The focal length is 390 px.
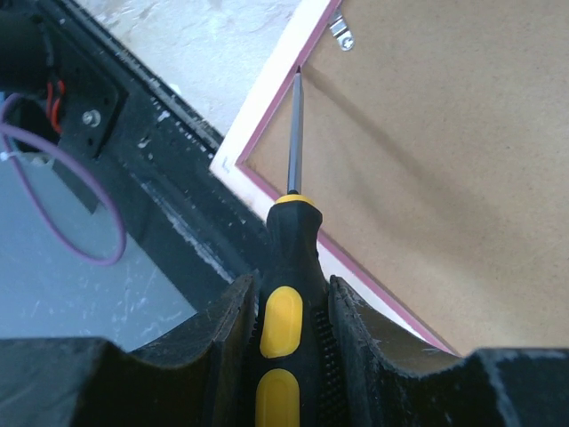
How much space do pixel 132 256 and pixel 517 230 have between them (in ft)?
0.95

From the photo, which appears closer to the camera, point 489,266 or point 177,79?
point 489,266

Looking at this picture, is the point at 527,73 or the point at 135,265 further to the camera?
the point at 135,265

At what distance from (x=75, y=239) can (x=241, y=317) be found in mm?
330

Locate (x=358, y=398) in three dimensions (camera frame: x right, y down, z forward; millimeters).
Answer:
(15, 37, 76)

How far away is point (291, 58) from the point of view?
220mm

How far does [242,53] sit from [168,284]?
18.8 cm

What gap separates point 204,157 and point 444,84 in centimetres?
16.6

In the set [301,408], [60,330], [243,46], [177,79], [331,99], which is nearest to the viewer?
[301,408]

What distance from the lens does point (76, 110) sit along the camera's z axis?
12.91 inches

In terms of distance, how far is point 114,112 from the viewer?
0.31 metres

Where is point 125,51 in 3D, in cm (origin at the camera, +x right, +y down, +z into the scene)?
(-12.0, -12.3, 29.7)

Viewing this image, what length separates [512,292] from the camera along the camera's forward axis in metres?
0.19

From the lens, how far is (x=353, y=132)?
8.44 inches

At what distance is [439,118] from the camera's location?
18.9 cm

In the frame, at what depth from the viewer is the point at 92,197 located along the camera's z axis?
347 mm

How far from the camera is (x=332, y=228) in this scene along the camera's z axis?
235mm
